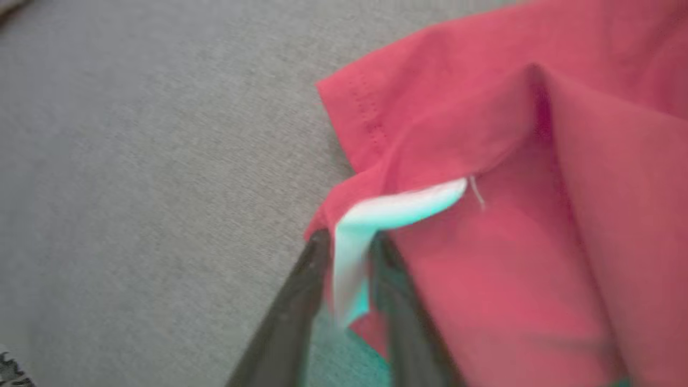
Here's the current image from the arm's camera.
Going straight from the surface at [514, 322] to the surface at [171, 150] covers 17.6 centimeters.
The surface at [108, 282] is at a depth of 13.6 centimeters.
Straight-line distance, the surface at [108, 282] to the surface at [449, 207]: 17.2 centimeters.
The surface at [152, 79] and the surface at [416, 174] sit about 16.8 centimeters from each other.
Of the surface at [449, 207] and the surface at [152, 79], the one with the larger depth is the surface at [152, 79].
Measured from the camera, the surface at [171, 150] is 14.1 centimeters away.
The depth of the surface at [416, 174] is 9.5 centimeters.
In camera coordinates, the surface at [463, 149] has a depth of 9.1 centimeters.
